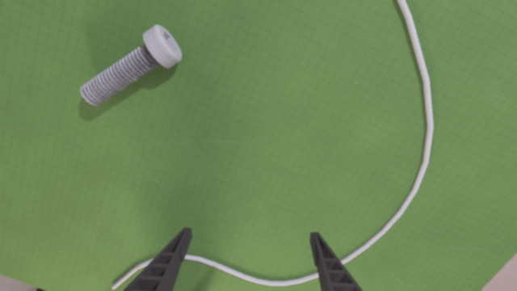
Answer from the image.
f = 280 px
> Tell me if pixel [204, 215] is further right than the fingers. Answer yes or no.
no
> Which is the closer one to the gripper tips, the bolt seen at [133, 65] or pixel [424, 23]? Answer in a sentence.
Given the bolt seen at [133, 65] and pixel [424, 23], the closer one to the gripper is the bolt seen at [133, 65].
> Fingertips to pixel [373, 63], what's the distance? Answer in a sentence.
Measured at the fingertips, my distance to pixel [373, 63] is 17.5 cm.
